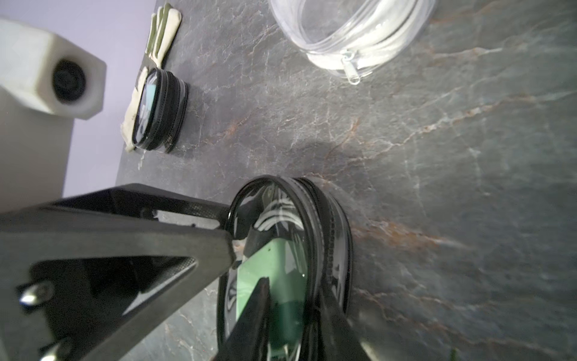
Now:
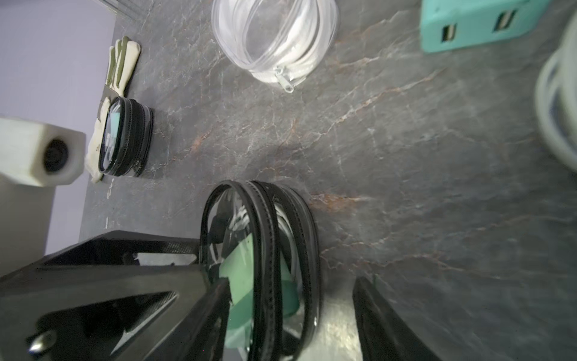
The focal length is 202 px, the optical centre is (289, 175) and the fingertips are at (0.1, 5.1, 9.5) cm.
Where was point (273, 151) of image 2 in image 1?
[323, 155]
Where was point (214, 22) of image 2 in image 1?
out of view
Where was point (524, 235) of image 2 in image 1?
out of view
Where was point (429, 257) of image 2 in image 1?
[555, 355]
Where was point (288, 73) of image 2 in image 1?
[358, 59]
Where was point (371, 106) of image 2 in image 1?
[480, 119]
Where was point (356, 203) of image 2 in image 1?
[436, 246]
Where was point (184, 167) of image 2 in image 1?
[216, 153]
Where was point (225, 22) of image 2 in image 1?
out of view
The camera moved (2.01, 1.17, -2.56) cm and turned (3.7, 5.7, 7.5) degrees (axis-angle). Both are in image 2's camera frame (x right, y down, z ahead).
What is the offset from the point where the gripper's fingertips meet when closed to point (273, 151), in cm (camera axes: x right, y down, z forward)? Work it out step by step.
Match in image 1: (323, 155)
Lens distortion: small
With the camera's turn undone = (323, 155) rotated by (-3.7, -5.7, -7.5) degrees = (301, 165)
Parallax in x = 301 - 273 = 28 px
Pixels from centre = 301 - 289 = 12 px
Depth = (focal length · move right - pixels from centre · move ahead) / parallax = (202 · 2.01 - 12 · (-2.56)) / 28 = (406.02 - (-30.72)) / 28 = 436.74 / 28 = 15.6 cm
Right of the camera ≈ -1.2 cm
Down from the camera ≈ -1.7 cm
Offset = (right, down, depth) - fingertips = (-1.2, -1.7, 15.6) - (0.1, 5.1, 9.5) = (-1.3, -6.8, 6.1) cm
Between the fingers? no
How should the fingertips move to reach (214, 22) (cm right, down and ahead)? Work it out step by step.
Match in image 1: out of view, so can't triangulate
Depth ≈ 16.5 cm
Right of the camera ≈ -6.2 cm
Down from the camera ≈ -11.7 cm
Offset = (right, down, depth) - fingertips = (-6.2, -11.7, 16.5) - (0.1, 5.1, 9.5) = (-6.3, -16.8, 7.0) cm
Between the fingers? no
